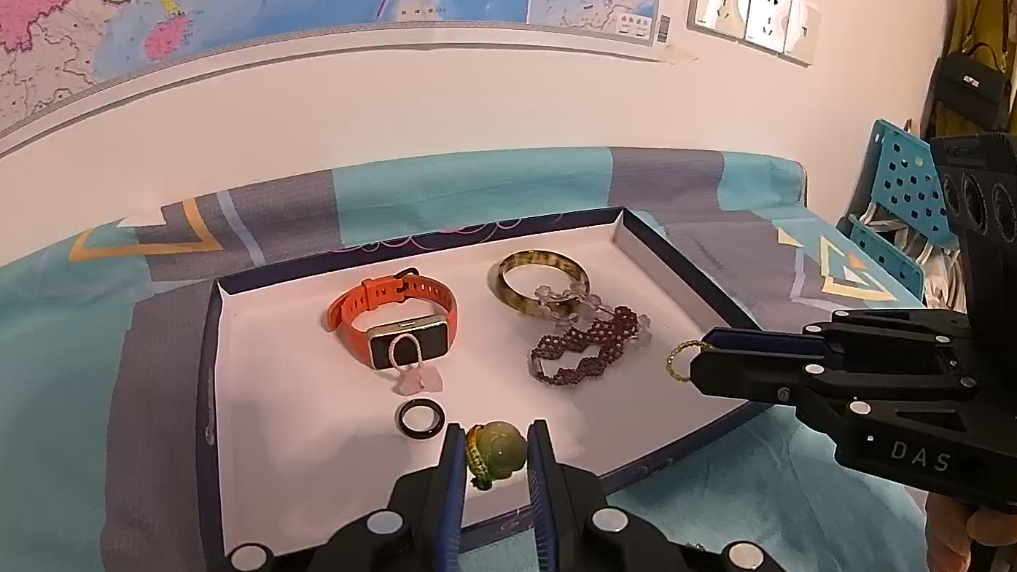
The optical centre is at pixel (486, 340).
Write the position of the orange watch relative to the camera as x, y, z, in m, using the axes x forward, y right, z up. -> (0.230, -0.030, -0.006)
